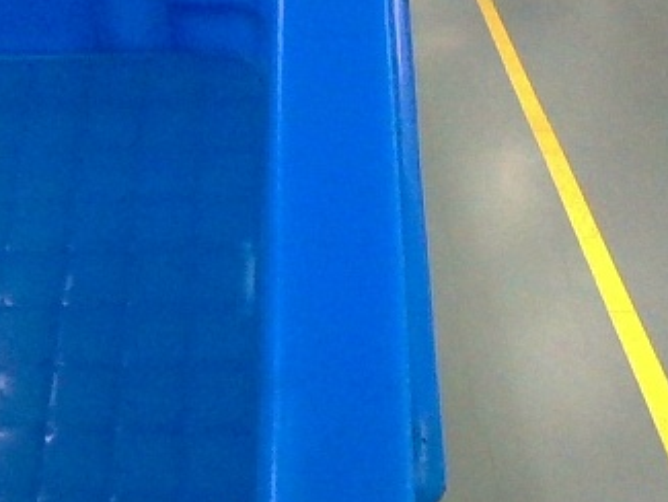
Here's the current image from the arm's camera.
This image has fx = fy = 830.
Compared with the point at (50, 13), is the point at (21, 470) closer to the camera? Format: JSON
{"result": true}

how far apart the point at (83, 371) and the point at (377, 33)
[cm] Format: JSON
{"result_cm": 17.2}

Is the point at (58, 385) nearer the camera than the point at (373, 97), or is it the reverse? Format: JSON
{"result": "point at (373, 97)"}

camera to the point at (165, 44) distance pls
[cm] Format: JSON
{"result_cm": 31.1}

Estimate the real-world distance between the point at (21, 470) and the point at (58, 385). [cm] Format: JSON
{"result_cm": 2.8}

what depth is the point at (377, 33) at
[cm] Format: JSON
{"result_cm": 11.0}

